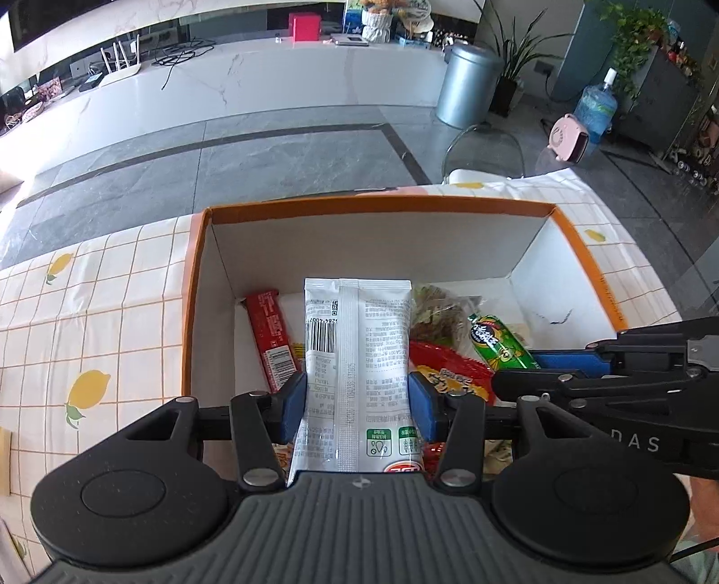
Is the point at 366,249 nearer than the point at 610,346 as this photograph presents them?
No

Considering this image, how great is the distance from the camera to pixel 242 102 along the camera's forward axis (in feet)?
3.990

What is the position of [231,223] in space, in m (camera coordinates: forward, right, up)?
(0.212, -0.089, 0.053)

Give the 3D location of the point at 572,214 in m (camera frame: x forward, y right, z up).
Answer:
(0.445, 0.336, 0.137)

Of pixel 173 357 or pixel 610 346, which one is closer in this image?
pixel 610 346

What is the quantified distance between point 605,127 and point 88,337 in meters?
2.668

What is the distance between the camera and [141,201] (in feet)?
3.026

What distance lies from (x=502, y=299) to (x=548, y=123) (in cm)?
200.6

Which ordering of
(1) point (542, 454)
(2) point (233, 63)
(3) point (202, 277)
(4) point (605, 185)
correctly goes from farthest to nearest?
(4) point (605, 185) → (2) point (233, 63) → (3) point (202, 277) → (1) point (542, 454)

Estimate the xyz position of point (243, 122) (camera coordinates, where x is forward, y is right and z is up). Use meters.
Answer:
(1.221, -0.501, 0.759)

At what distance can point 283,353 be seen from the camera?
0.780 ft

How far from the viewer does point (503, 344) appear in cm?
17.1

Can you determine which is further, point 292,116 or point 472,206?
point 292,116

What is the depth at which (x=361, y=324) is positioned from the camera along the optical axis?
0.530ft

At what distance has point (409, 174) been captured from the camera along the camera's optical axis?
1117 mm

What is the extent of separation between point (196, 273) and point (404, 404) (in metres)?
0.130

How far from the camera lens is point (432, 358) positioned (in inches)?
10.27

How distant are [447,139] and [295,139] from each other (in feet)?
2.127

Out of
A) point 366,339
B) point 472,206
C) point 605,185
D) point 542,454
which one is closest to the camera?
point 542,454

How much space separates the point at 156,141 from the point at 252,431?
1524mm

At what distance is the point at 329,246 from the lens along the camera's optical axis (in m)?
0.255

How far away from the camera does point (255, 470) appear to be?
0.062 meters

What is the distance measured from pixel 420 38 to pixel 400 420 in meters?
1.754
